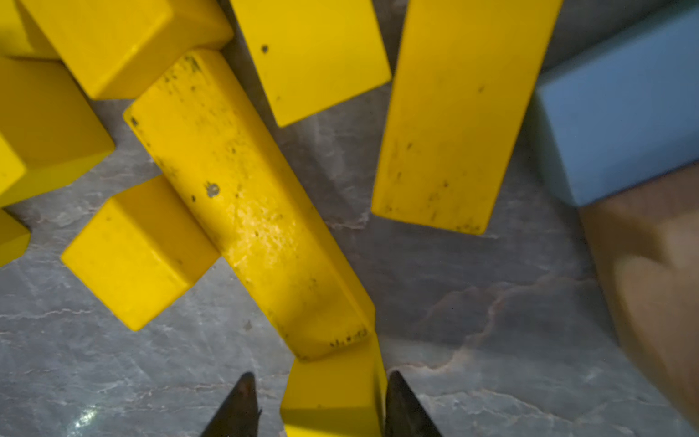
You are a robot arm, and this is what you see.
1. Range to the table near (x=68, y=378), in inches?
Estimated at 5.6 inches.
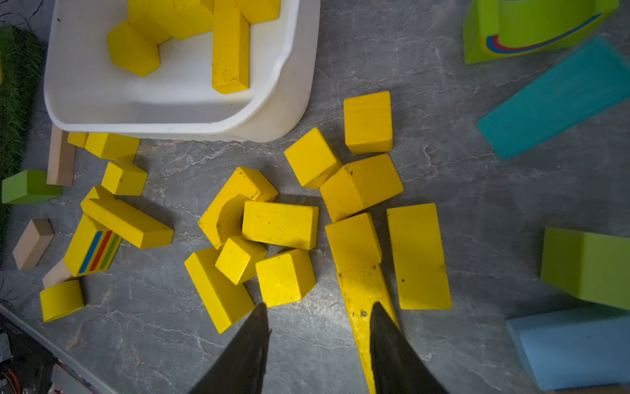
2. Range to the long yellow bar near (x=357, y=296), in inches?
Estimated at 5.9 inches.
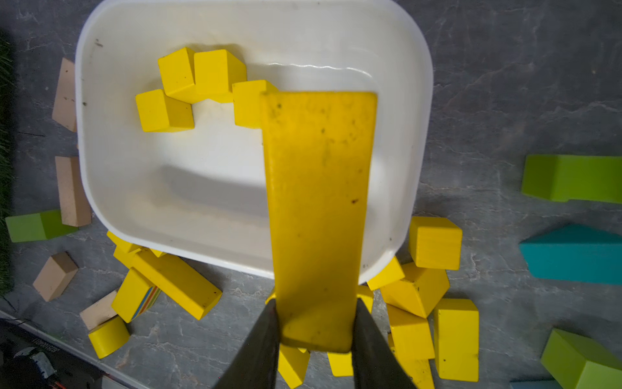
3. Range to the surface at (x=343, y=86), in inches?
Estimated at 7.2 inches.
